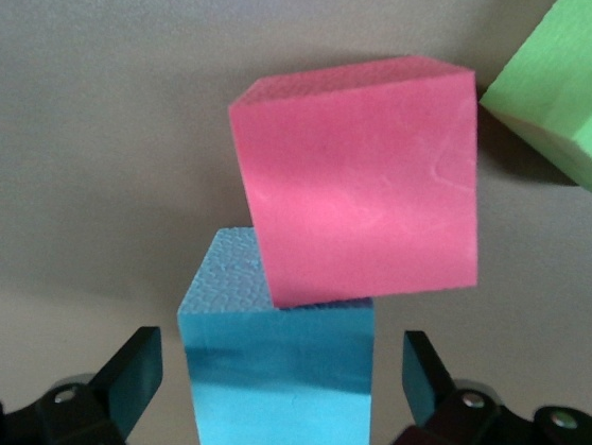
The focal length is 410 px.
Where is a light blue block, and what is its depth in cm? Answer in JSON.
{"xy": [280, 377], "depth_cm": 13.1}
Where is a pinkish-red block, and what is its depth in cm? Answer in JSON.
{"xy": [355, 154], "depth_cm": 10.3}
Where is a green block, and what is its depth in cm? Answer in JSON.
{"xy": [568, 92], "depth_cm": 11.0}
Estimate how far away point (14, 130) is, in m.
0.16
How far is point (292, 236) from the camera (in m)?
0.11
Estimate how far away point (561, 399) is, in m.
0.21
